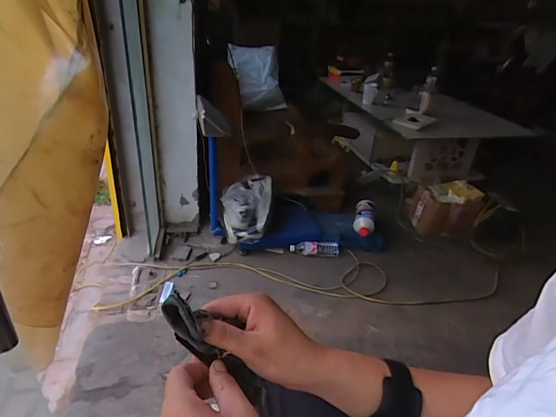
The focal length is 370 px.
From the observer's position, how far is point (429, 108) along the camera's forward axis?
8.034 ft

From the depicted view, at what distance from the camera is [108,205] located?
2.26 m

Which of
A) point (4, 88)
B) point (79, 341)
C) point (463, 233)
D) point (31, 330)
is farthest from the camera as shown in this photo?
point (463, 233)

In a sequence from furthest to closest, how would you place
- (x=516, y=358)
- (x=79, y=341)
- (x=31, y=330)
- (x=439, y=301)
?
1. (x=439, y=301)
2. (x=79, y=341)
3. (x=31, y=330)
4. (x=516, y=358)

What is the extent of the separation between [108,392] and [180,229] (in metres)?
0.90

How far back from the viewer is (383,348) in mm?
1389

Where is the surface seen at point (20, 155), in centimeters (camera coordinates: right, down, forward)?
(-50.1, -10.3, 68.5)

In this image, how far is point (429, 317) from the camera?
5.139 feet

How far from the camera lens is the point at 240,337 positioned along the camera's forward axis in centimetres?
33.0

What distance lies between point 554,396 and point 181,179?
5.662 feet

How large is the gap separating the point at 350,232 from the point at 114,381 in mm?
1255

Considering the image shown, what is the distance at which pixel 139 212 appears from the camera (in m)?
1.80

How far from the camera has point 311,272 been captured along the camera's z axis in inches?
68.29

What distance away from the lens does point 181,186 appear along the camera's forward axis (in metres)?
1.82

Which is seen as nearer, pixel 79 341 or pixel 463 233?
pixel 79 341

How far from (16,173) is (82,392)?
0.79 metres

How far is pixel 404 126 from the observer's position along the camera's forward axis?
88.25 inches

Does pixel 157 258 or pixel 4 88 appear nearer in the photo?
pixel 4 88

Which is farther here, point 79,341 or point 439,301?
point 439,301

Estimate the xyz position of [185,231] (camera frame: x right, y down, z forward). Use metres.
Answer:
(-0.485, 0.119, 1.903)

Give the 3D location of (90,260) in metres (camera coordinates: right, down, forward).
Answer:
(-1.012, 0.280, 1.934)

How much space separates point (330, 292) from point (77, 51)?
52.56 inches

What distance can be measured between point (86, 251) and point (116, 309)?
666mm
